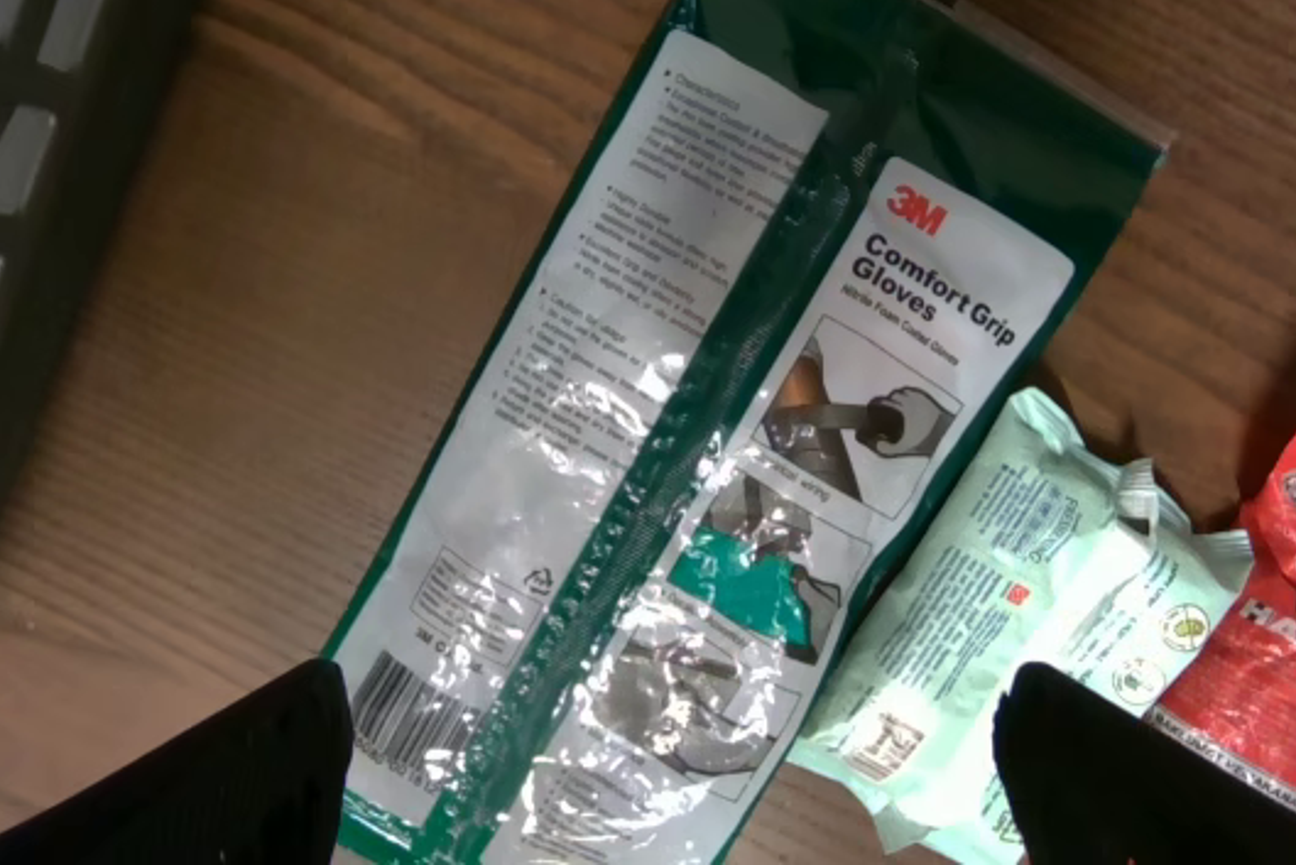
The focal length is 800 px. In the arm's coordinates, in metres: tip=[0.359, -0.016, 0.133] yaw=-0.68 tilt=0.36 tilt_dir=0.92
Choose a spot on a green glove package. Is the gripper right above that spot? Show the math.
Green glove package: at (848, 202)
Where the gripper would land: (668, 501)
Error right in the image ≈ 0.046 m
Error up in the image ≈ 0.082 m
Image right, in the arm's axes = (cos(yaw), sin(yaw)) = (cos(-0.68), sin(-0.68)) = (0.778, -0.629)
Image up, in the arm's axes = (-sin(yaw), cos(yaw)) = (0.629, 0.778)
Move = error right × image right + error up × image up = 0.046 × (0.778, -0.629) + 0.082 × (0.629, 0.778) = (0.087, 0.035) m
Goal = tip + move = (0.359, -0.016) + (0.087, 0.035) = (0.446, 0.019) m
Distance to move = √(0.087² + 0.035²) = 0.094 m
Lined up (within 0.02 m)? 0.094 ≥ 0.02, so no
